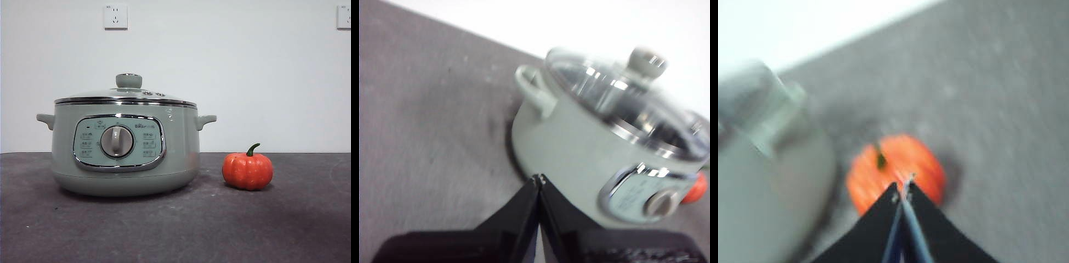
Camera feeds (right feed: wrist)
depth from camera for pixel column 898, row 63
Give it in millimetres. 634 mm or so.
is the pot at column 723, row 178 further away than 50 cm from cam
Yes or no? no
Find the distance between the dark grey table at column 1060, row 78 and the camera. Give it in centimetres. The depth is 39.7 cm.
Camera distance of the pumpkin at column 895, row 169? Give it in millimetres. 335 mm from the camera.
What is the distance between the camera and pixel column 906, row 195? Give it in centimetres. About 11.7 cm.
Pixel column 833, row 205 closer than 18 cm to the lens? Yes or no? no
